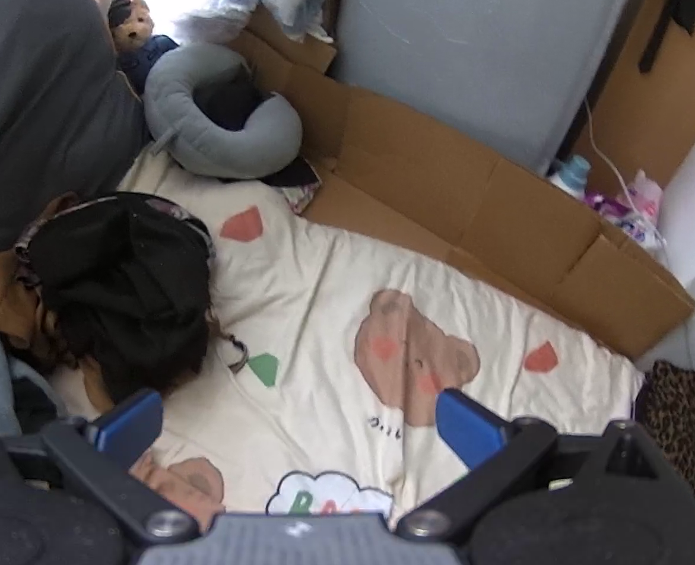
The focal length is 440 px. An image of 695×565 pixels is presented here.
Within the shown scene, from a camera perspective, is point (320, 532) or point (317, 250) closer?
point (320, 532)

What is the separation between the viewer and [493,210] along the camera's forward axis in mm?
761

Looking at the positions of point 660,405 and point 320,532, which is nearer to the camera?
point 320,532

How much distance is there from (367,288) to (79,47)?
604mm

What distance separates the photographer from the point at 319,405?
590mm

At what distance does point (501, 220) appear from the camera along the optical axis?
30.03 inches

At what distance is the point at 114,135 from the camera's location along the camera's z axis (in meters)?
0.61

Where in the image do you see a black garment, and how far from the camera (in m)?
(123,281), 0.493 m

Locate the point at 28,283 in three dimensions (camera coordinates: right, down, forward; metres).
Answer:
(-0.425, 0.001, 0.475)

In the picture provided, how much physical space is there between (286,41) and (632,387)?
913 millimetres

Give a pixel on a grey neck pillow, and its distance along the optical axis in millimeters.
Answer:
(218, 115), 702 millimeters

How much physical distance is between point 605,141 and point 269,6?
750 millimetres

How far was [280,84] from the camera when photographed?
789 millimetres

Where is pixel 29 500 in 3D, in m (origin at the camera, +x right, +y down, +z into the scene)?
(-0.051, 0.036, 0.051)

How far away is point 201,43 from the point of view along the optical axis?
707mm

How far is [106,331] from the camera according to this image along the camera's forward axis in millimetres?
468

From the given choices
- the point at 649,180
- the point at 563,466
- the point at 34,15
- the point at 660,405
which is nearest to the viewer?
the point at 563,466

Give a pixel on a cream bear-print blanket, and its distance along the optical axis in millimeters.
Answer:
(332, 287), 707 millimeters

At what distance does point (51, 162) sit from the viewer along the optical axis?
20.93 inches

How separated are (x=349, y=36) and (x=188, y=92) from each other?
311 millimetres
